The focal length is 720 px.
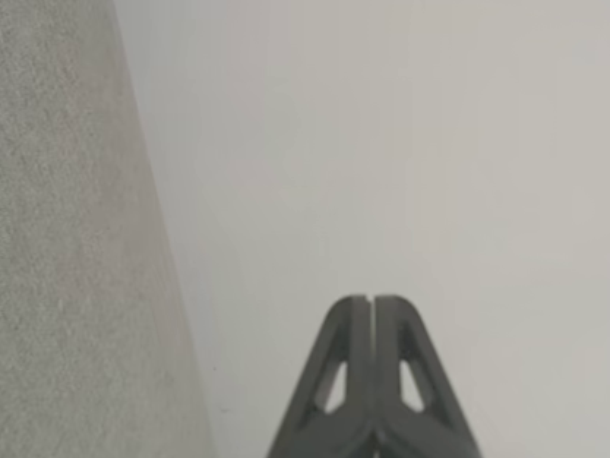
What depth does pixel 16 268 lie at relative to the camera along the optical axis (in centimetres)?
26.3

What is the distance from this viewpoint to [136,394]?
0.385 metres

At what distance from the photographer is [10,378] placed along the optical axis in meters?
0.260

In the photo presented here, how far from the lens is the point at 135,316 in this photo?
0.387 meters

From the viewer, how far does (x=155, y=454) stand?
414mm
